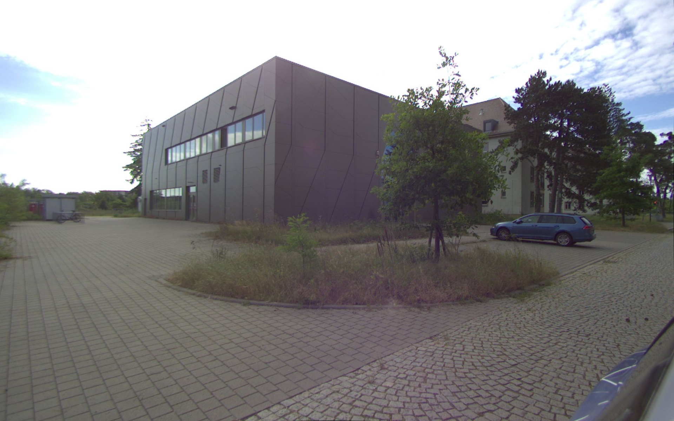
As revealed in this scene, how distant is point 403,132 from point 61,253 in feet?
35.3

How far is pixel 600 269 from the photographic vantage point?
9.42 metres

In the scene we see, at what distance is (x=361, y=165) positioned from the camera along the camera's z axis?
84.0 feet

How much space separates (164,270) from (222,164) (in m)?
19.1

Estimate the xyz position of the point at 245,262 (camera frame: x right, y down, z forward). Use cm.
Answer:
(-172, 107, 692)

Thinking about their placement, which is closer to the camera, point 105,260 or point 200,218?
point 105,260

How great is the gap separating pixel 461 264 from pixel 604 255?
29.4 feet

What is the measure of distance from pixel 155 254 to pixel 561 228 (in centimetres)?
1681

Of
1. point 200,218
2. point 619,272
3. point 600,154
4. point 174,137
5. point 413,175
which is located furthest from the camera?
point 600,154

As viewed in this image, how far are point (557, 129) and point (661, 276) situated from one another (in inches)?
1421

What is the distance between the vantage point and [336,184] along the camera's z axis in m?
24.0

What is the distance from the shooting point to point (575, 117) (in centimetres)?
3827

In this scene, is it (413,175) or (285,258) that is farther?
(413,175)

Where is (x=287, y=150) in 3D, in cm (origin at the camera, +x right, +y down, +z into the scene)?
(-274, -328, 2122)

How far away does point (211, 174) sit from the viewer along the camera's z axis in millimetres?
27311

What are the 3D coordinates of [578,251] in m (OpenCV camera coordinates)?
(9.68, 1.69, 13.71)

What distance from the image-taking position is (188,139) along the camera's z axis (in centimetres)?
3147

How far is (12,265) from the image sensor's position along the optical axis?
852cm

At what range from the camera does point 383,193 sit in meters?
10.1

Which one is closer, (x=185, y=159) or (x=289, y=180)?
(x=289, y=180)

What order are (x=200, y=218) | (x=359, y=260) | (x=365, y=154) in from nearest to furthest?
(x=359, y=260), (x=365, y=154), (x=200, y=218)

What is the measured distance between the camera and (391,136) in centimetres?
950

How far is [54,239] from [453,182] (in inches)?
631
